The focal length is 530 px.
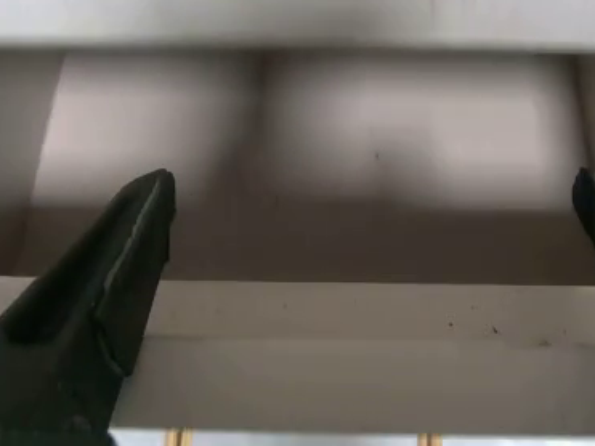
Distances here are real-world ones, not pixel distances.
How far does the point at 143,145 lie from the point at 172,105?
3.1 centimetres

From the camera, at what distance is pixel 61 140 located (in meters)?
0.346

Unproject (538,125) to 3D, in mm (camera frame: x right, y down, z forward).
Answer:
(150, -60, 314)

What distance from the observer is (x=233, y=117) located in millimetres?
336

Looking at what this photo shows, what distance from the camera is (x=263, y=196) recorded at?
323mm

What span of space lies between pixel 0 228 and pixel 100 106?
0.310ft

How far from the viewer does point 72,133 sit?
346mm

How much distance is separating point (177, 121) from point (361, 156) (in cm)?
11.9

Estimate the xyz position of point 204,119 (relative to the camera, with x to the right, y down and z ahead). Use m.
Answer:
(-0.058, -0.066, 0.338)

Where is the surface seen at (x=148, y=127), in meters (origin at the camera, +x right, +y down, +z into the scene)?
(-0.093, -0.061, 0.341)

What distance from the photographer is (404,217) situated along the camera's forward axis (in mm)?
318

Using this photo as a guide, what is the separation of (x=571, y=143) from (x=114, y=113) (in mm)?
288

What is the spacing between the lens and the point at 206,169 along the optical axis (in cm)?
32.9

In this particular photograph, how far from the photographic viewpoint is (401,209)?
319 mm

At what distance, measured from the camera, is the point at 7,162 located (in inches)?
12.46

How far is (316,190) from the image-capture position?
0.323 meters
